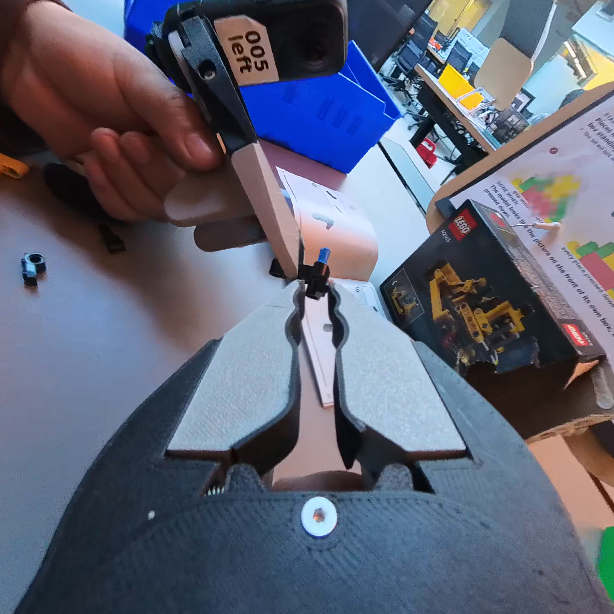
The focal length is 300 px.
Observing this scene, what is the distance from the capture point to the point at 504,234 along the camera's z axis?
0.745ft

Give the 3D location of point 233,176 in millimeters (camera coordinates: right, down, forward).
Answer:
(-36, -66, 153)

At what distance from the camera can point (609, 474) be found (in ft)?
0.760

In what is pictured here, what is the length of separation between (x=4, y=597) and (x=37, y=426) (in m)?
0.057

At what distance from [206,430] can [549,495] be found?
0.071 m

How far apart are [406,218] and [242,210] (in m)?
0.383

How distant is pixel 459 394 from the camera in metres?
0.075

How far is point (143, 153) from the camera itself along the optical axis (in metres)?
0.163

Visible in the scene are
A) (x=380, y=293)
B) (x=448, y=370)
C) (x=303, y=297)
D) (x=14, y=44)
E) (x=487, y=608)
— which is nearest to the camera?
(x=487, y=608)

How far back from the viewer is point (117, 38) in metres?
0.162

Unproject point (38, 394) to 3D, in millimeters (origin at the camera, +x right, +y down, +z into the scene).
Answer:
(-121, 40, 140)

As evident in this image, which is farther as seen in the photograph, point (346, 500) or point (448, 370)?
point (448, 370)

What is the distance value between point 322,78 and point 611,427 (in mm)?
422

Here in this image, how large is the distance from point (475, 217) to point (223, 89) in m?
0.198

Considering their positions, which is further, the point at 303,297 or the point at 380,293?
the point at 380,293

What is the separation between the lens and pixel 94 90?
15.9cm

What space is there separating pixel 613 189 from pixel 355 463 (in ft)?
1.103

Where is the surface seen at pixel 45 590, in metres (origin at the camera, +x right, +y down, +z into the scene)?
(-0.039, 0.043, 0.045)

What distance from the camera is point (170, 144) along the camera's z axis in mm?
150

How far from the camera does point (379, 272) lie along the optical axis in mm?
343

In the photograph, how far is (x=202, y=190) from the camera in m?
0.155

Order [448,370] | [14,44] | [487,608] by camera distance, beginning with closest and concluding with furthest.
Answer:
[487,608], [448,370], [14,44]
